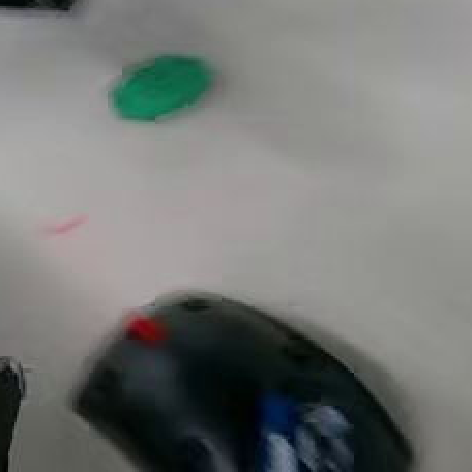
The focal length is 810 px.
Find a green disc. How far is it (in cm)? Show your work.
Pixel: (164, 85)
Edge pixels: (114, 107), (207, 67)
Apparent size = √((207 - 114)² + (107 - 67)²) = 101 px
Physical size ≈ 4.6 cm
Depth = focal length · physical size / apparent size = 810 · 4.6 / 101 = 36.9 cm
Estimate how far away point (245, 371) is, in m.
0.220
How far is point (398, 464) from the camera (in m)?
0.209
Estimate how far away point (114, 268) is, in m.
0.303
